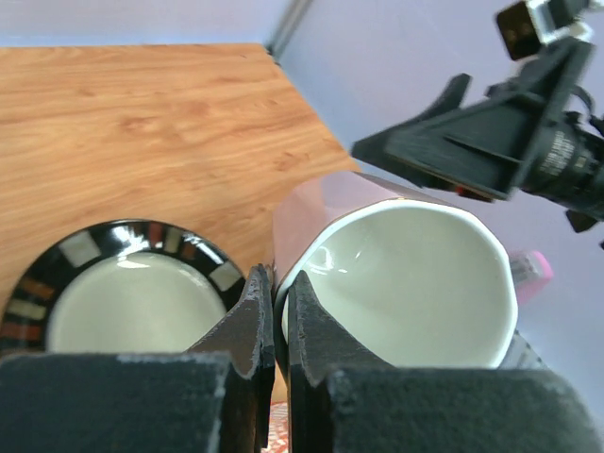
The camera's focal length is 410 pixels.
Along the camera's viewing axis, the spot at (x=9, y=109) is 45.8 centimeters out.
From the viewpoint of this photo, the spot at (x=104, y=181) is 47.3 centimeters away.
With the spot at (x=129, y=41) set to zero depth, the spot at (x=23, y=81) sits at -13.7 centimeters.
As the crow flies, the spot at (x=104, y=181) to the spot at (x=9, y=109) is 13.5 centimeters.
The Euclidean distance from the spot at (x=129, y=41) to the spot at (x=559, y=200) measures 62.1 centimeters.
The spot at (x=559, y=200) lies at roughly 31.1 centimeters from the camera.
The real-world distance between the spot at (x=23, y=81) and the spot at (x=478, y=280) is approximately 56.8 centimeters.
